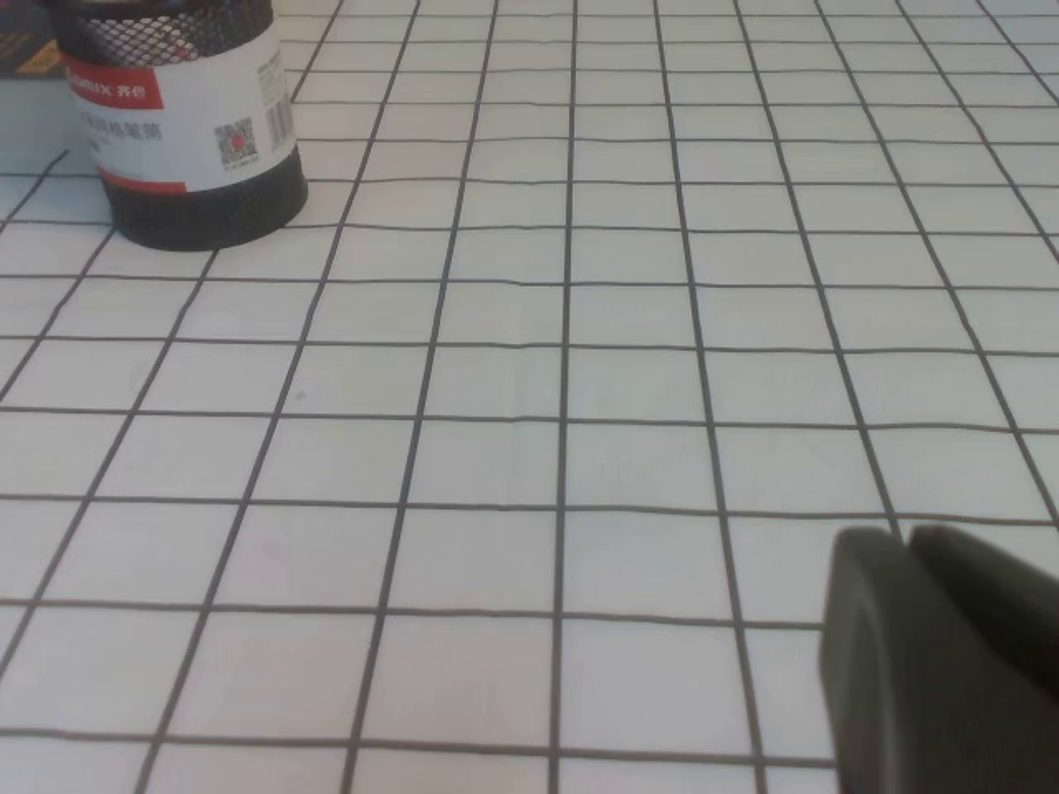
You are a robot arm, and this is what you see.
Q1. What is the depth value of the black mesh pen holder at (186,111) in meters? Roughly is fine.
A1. approximately 0.38 m

